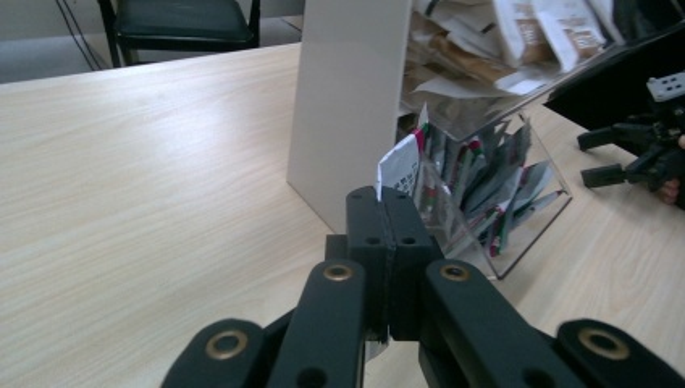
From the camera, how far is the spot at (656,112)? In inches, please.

15.2

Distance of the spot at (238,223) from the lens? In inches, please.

11.1

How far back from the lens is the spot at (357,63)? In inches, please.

8.2

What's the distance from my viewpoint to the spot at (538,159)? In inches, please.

10.4

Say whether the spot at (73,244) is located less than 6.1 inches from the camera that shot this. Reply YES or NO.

NO

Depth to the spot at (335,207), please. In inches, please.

11.1

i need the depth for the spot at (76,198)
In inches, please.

10.5

